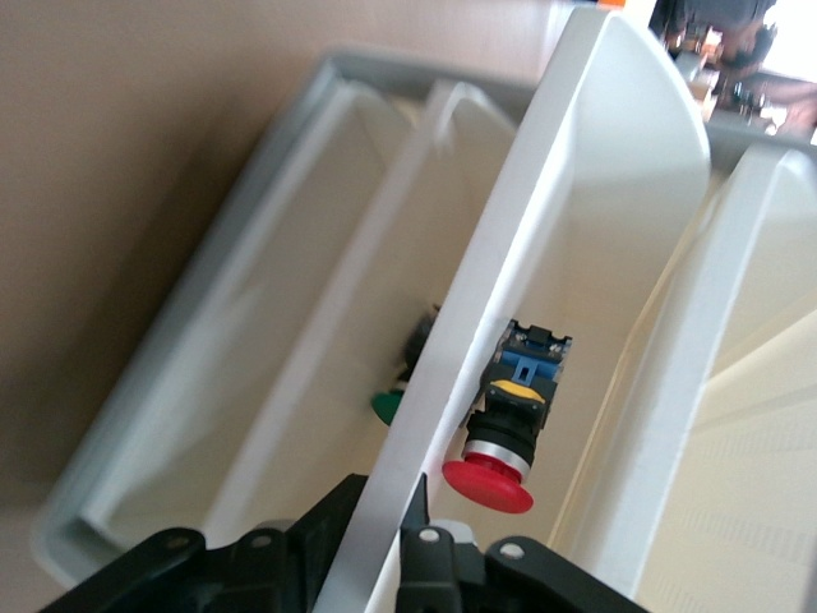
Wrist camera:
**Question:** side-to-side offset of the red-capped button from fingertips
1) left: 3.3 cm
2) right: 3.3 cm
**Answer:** 2)

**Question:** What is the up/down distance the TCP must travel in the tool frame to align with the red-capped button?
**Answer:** up: 0.8 cm

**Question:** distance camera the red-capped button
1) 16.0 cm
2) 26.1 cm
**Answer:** 1)

